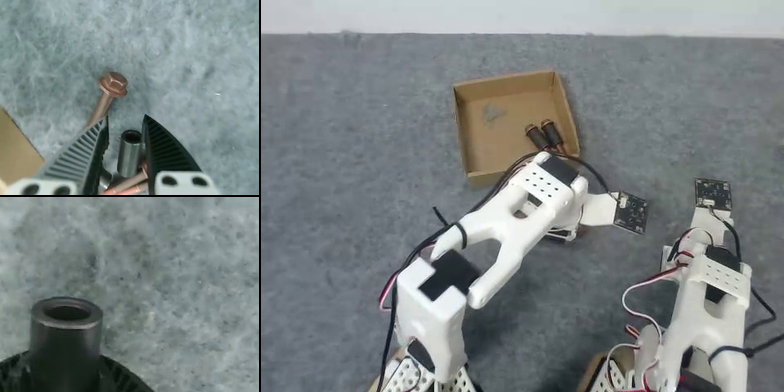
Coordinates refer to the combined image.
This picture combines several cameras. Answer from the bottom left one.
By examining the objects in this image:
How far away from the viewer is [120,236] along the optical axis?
0.410ft

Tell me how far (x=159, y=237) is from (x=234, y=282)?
0.090 feet

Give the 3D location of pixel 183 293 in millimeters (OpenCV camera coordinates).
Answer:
(16, 0, 131)

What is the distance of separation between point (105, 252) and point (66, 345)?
0.116 feet

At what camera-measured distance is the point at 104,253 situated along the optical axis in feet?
0.41

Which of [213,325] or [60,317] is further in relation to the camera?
[213,325]

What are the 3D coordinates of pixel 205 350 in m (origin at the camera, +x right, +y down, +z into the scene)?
(0.024, 0.018, 0.135)

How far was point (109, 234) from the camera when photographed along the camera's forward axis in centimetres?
12.4

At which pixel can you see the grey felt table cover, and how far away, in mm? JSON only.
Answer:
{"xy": [228, 215], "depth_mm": 129}

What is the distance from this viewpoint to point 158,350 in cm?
13.2

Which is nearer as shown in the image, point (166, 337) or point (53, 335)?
point (53, 335)

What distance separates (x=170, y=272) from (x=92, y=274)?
0.079ft

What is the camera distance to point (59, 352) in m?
0.10

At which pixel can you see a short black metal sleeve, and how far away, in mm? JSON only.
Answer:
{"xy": [64, 345], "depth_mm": 102}

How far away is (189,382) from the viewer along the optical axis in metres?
0.14

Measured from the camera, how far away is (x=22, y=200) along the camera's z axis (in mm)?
120

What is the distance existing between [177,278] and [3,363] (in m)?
0.06

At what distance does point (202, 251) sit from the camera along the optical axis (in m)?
0.13

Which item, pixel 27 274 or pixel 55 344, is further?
pixel 27 274
